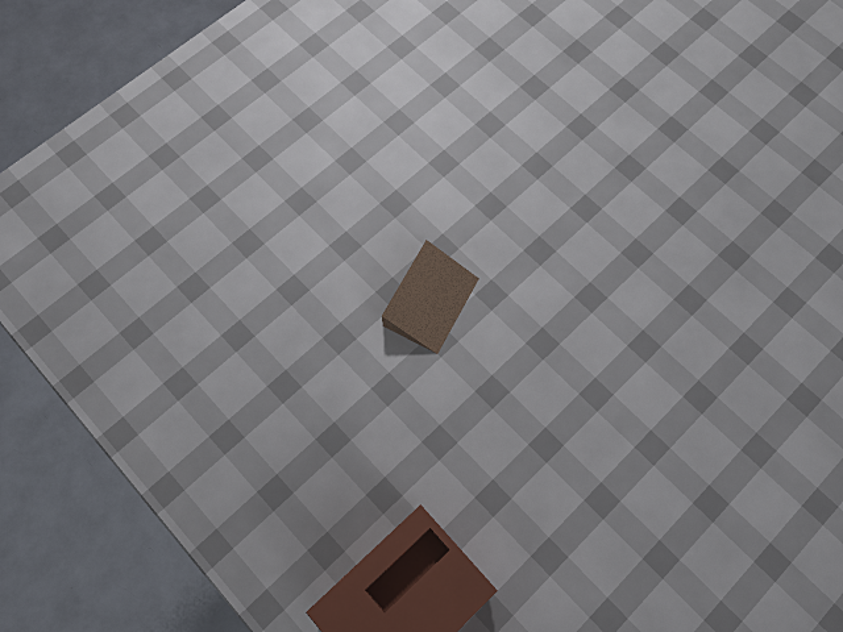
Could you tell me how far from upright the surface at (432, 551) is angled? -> 90 deg
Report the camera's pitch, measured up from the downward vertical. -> 20 deg
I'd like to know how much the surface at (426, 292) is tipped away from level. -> 26 deg
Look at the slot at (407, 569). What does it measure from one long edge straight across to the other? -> 0.02 metres
